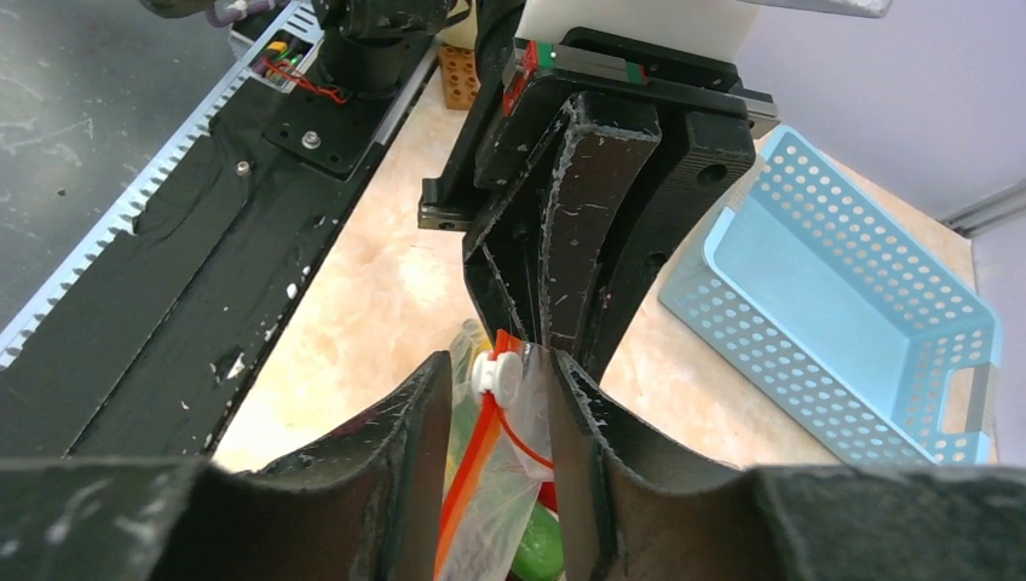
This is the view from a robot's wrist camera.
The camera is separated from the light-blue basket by 54 centimeters.
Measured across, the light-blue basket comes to 30 centimeters.
